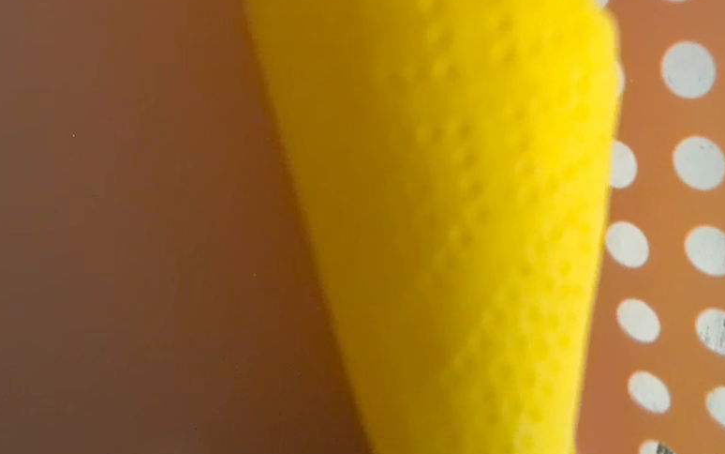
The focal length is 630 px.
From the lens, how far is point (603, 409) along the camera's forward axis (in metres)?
0.127

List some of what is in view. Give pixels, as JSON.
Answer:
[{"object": "embossed paper", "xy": [443, 128]}]

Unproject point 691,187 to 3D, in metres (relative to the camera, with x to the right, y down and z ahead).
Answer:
(0.054, -0.006, 0.096)

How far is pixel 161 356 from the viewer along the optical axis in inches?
3.31

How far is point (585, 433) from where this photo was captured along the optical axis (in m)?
0.133

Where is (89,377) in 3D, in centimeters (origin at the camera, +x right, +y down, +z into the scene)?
(-2.8, 1.4, 8.0)

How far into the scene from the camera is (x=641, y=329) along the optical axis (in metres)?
0.114

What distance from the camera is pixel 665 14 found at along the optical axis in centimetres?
8.8

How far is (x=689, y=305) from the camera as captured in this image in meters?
0.104

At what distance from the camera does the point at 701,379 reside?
0.109 m

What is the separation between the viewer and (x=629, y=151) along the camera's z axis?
10.2 centimetres
